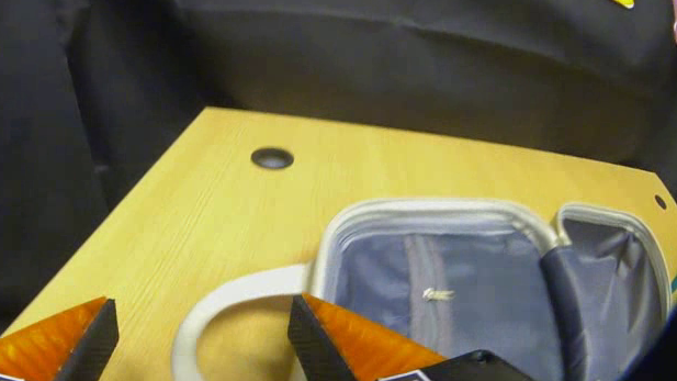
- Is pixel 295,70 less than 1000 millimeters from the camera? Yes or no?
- Yes
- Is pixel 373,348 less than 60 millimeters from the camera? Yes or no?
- No
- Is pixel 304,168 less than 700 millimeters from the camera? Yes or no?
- Yes
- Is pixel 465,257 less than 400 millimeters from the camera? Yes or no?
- Yes
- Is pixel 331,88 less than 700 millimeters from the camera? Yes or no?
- Yes
